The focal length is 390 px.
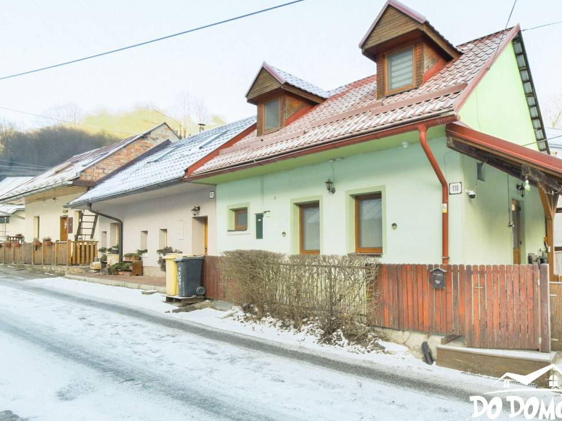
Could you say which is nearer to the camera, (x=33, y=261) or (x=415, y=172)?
(x=415, y=172)

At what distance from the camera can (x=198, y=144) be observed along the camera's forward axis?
15.4m

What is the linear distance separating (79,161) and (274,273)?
2113 cm

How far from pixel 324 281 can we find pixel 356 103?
4836 millimetres

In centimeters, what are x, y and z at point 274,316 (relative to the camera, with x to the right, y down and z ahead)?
(-13, 204, 756)

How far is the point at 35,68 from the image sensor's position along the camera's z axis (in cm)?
1028

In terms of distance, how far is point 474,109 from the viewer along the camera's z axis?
24.7 feet

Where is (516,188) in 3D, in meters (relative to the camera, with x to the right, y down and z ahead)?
(5.45, -0.50, 9.03)

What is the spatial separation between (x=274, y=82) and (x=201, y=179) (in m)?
3.37

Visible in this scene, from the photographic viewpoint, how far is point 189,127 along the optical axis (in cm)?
3989

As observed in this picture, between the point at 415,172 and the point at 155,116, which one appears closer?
the point at 415,172

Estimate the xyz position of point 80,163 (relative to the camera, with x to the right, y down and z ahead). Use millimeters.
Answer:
(-11501, -2720, 22870)

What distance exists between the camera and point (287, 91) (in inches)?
433

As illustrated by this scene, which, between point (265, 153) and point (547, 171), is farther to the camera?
point (265, 153)

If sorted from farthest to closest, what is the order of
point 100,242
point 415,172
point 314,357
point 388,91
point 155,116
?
point 155,116 > point 100,242 > point 388,91 > point 415,172 > point 314,357

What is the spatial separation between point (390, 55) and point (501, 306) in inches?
230

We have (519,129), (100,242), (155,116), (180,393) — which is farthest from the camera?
(155,116)

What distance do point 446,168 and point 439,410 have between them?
13.1 ft

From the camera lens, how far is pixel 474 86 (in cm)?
705

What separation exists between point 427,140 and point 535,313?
329cm

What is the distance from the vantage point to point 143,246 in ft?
50.7

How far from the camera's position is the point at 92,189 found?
58.8ft

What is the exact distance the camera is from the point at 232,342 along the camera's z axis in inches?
262
